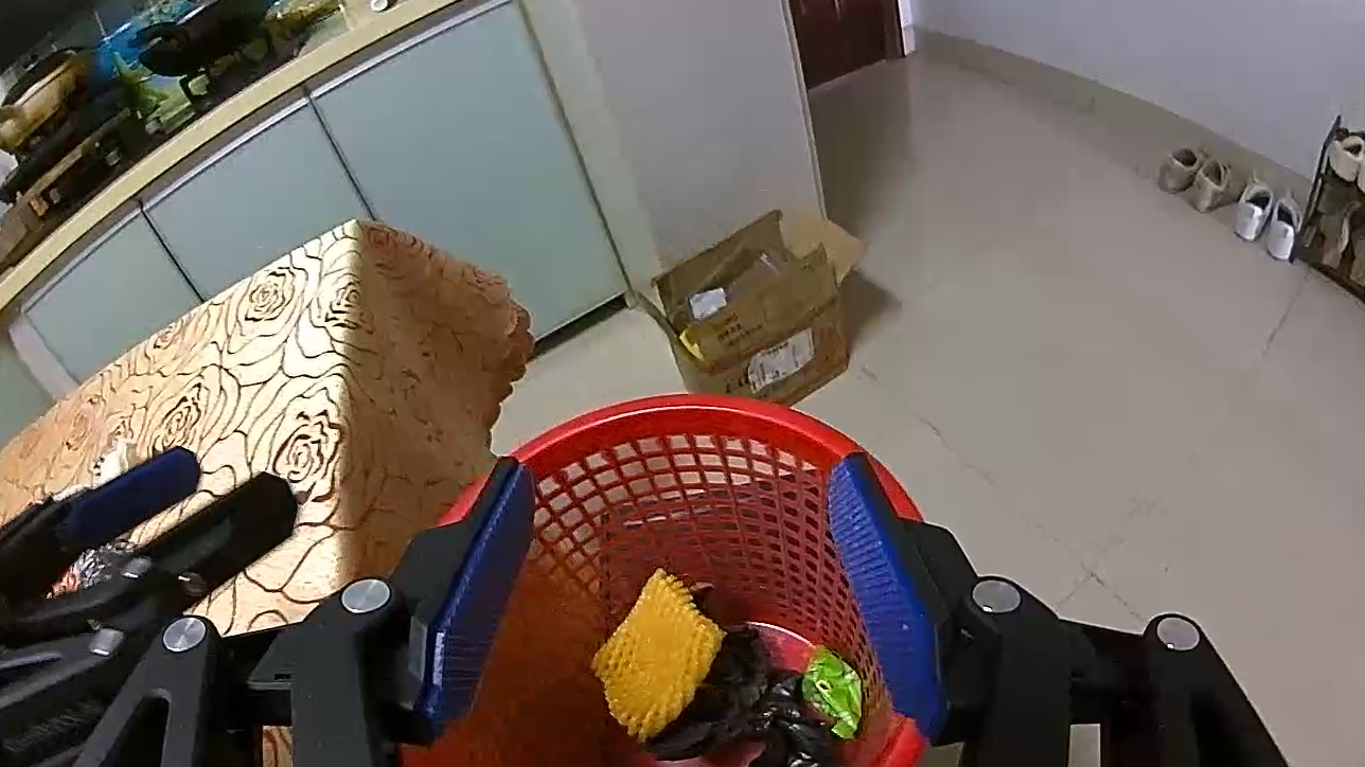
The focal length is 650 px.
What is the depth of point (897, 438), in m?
1.006
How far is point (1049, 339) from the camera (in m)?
1.055
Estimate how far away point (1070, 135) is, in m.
1.508
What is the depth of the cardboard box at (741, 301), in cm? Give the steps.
Physical size ≈ 30.8 cm
Endpoints: (657, 291), (843, 315)
Size in the image = √((843 - 657)² + (315 - 291)²) = 188 px
Depth = focal length · physical size / size in the image = 650 · 30.8 / 188 = 106.5 cm
